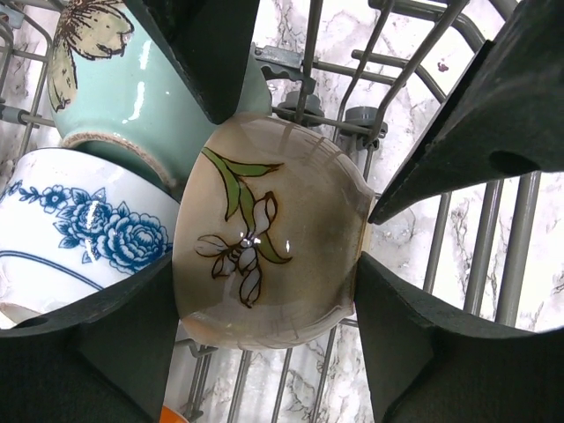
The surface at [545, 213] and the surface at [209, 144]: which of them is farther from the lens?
surface at [545, 213]
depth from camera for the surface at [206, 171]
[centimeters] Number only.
12.7
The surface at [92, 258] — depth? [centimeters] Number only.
13.7
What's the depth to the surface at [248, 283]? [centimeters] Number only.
12.5
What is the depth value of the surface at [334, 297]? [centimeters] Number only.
13.5
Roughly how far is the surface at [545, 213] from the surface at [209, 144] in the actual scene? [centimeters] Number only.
27.3
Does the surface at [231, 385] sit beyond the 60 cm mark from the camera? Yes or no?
no
